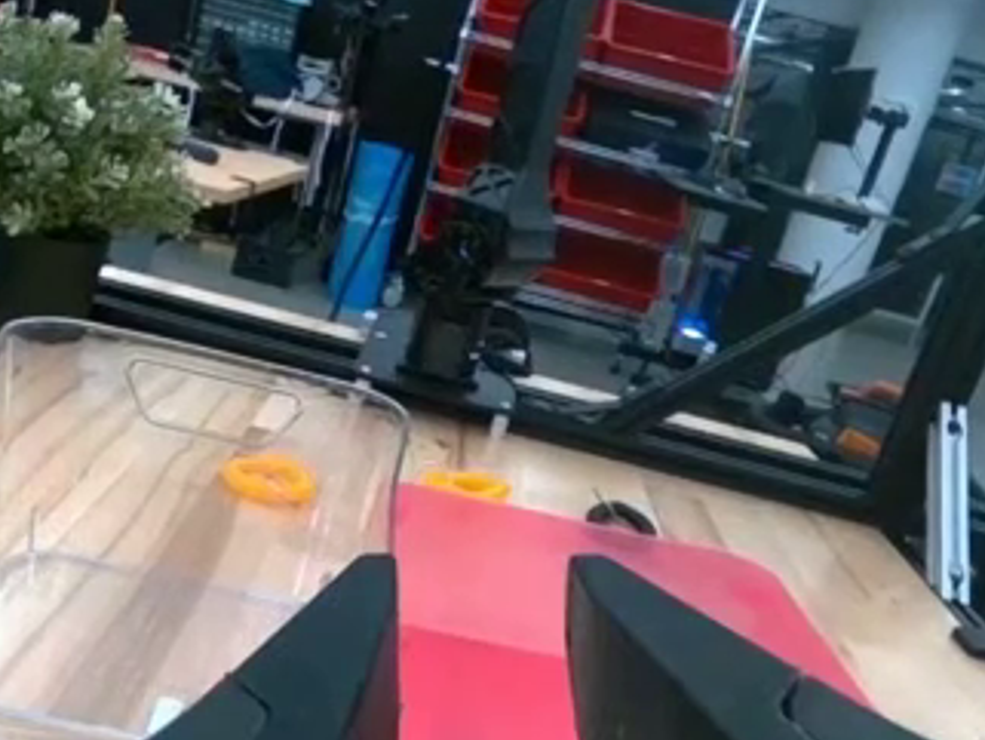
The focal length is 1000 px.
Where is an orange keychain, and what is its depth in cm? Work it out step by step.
Location: (271, 480)
Opposite edges: (222, 480), (314, 480)
Apparent size = 314 - 222 = 92 px
Real size ≈ 5.5 cm
Depth = focal length · real size / apparent size = 1000 · 5.5 / 92 = 59.8 cm
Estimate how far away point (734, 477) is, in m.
0.812
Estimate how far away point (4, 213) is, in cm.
67.4
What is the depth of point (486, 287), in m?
0.734
